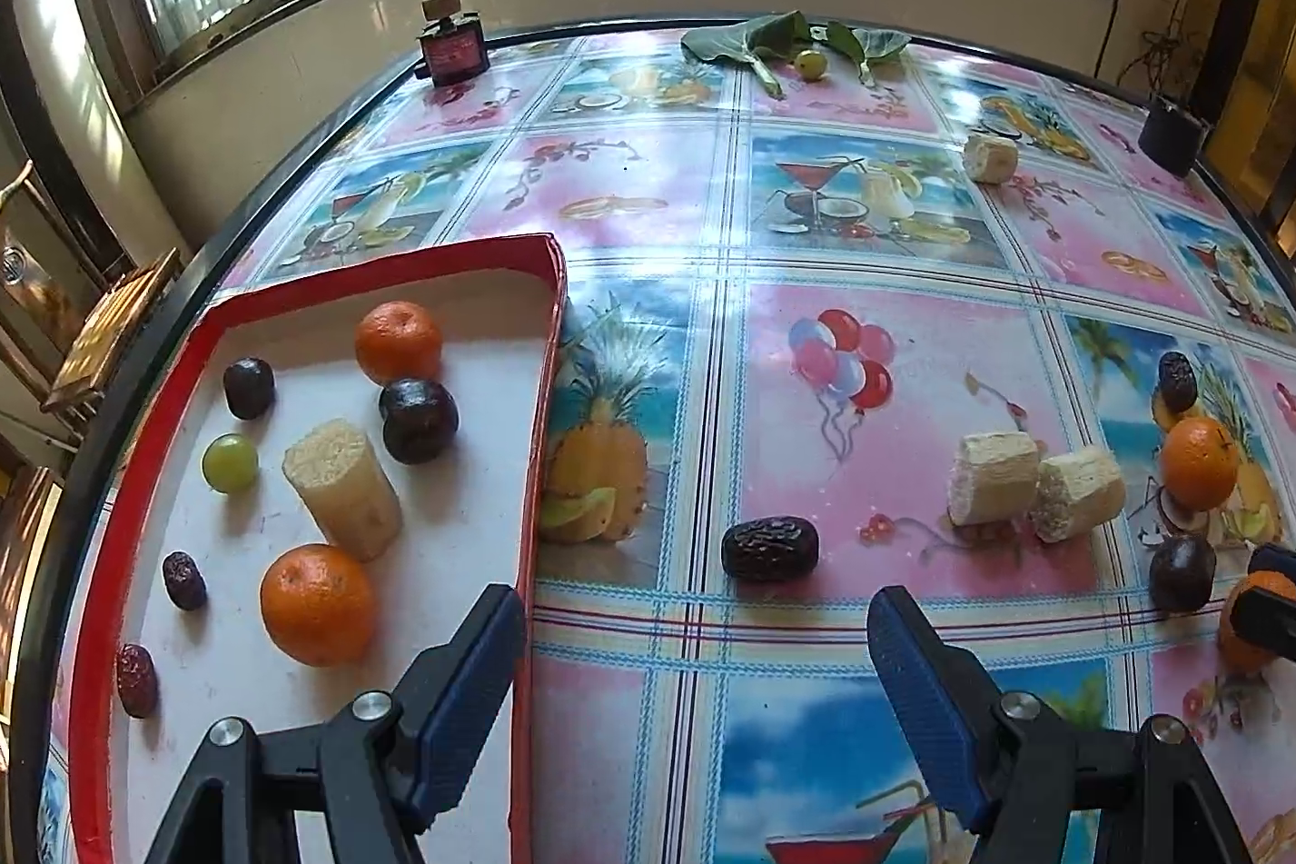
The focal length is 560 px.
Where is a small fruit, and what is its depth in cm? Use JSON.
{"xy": [814, 65], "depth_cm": 33.0}
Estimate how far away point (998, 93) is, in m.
0.347
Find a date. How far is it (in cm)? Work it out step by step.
Position in the image: (769, 550)
Edges: (721, 552), (820, 547)
Size in pixels = sqrt((820 - 721)**2 + (552 - 547)**2) = 99 px
True size ~ 2.6 cm
Distance = focal length * true size / size in pixels = 560 * 2.6 / 99 = 14.7 cm
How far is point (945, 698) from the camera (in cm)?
7.6
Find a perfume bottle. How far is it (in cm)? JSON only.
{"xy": [451, 48], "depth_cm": 35.8}
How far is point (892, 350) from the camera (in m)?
0.197
